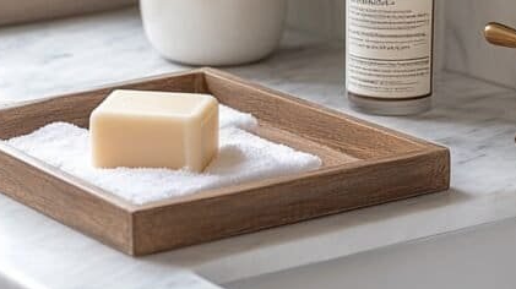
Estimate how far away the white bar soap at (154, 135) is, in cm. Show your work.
Endpoints: (88, 127), (219, 132)
Physical size ~ 9.2 cm
Size in the image = sqrt((219 - 88)**2 + (132 - 127)**2) = 131 px
Focal length ~ 2770 px
Distance = focal length * physical size / size in the image = 2770 * 9.2 / 131 = 194.5 cm
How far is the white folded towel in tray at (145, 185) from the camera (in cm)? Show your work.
Endpoints: (6, 144), (320, 163)
Physical size ~ 22.4 cm
Size in the image = sqrt((320 - 6)**2 + (163 - 144)**2) = 315 px
Distance = focal length * physical size / size in the image = 2770 * 22.4 / 315 = 197.0 cm
